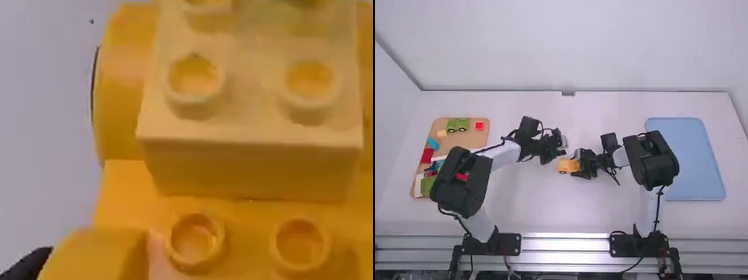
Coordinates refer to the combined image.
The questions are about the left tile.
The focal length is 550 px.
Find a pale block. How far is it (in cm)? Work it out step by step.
Location: (252, 147)
Opposite edges: (151, 69), (360, 90)
Apparent span = √((360 − 151)² + (90 − 69)²) = 210 px
True span ≈ 3.2 cm
Depth = focal length × true span / apparent span = 550 × 3.2 / 210 = 8.4 cm
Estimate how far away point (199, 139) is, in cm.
7.8
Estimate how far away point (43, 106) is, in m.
0.13
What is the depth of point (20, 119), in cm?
12.5
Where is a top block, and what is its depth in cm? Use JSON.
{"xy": [252, 118], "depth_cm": 7.9}
